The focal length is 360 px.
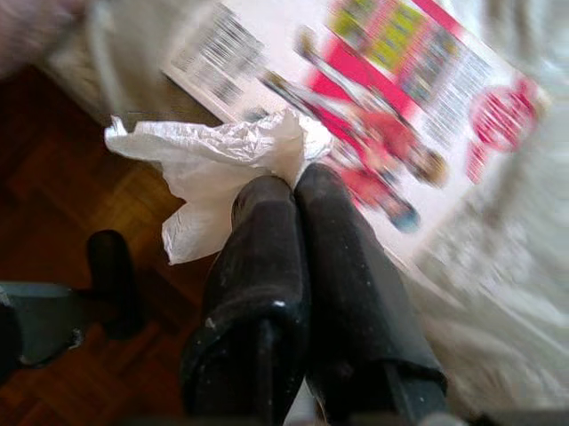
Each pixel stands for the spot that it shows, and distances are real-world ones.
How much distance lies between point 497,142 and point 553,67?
6.9 centimetres

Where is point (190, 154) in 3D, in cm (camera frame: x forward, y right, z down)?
(10.1, -2.6, -1.6)

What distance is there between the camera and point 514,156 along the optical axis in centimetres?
24.7

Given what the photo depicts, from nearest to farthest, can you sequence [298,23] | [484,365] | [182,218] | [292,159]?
[292,159] < [182,218] < [298,23] < [484,365]

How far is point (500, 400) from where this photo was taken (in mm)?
270

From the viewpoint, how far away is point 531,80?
23.4cm

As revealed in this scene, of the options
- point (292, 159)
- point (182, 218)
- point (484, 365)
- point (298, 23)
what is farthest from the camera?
point (484, 365)

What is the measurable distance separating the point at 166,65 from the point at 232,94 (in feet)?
0.166

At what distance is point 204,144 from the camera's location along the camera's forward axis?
9.6 cm

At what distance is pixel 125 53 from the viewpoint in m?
0.249

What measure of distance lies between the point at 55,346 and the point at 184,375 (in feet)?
1.527

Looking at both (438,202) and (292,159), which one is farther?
(438,202)

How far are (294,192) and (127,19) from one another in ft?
0.754

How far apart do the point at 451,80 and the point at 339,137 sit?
83 millimetres

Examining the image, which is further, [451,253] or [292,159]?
[451,253]

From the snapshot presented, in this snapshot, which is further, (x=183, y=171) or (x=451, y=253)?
(x=451, y=253)

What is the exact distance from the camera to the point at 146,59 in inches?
9.65

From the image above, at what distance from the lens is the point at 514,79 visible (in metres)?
0.232

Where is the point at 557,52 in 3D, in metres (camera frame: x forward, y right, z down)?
(0.242, 0.190, -0.108)

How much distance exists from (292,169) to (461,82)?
0.199m

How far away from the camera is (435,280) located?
250 mm

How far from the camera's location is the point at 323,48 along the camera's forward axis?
0.757 feet

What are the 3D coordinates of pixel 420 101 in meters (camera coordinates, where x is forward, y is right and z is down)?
(0.233, 0.091, -0.071)
